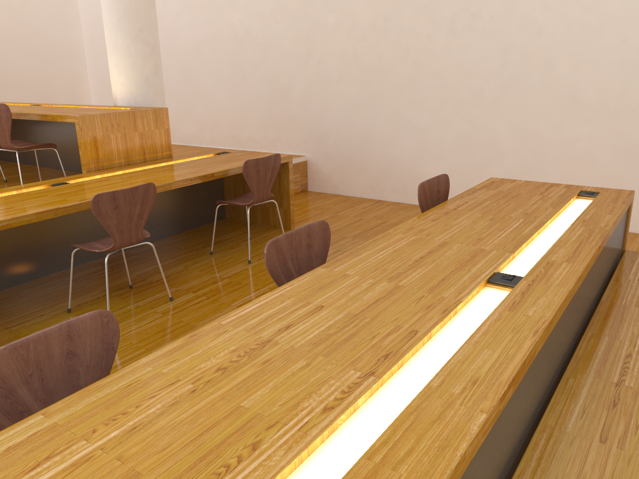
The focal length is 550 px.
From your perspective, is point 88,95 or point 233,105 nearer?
point 233,105

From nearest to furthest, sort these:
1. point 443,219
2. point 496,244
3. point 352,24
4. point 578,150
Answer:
point 496,244 < point 443,219 < point 578,150 < point 352,24

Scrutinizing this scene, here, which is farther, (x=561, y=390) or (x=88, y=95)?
(x=88, y=95)

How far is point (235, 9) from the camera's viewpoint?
5.84 metres

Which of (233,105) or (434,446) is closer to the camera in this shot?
(434,446)

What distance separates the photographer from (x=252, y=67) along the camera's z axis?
19.4ft

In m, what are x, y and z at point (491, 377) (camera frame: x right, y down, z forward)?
(0.37, 0.30, 1.20)

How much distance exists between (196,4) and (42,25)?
89.8 inches

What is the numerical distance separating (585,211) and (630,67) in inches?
82.8

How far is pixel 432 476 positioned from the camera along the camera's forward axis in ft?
3.01

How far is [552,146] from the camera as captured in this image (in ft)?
14.5

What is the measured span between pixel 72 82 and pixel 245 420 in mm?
7481

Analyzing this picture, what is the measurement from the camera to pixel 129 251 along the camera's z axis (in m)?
4.04

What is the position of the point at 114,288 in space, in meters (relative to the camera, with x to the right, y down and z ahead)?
(-1.24, 0.30, 3.35)

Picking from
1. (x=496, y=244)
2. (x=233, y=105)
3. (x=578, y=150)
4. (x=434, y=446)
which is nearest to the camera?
(x=434, y=446)

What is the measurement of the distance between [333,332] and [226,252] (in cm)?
265

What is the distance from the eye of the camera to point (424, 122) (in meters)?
4.97

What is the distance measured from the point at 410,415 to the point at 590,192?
229 cm

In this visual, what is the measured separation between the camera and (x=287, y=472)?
3.11ft

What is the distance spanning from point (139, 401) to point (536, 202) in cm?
218

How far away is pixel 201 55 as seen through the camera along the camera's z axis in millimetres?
6287

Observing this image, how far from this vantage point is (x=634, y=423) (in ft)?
5.04

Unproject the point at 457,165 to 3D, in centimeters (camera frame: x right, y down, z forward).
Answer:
(122, -65, 490)
